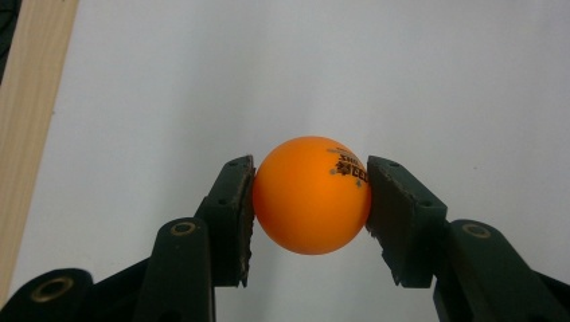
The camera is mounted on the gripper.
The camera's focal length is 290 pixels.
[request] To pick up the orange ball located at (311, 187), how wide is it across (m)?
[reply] Approximately 0.034 m.
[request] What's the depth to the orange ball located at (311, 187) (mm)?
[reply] Around 75 mm.
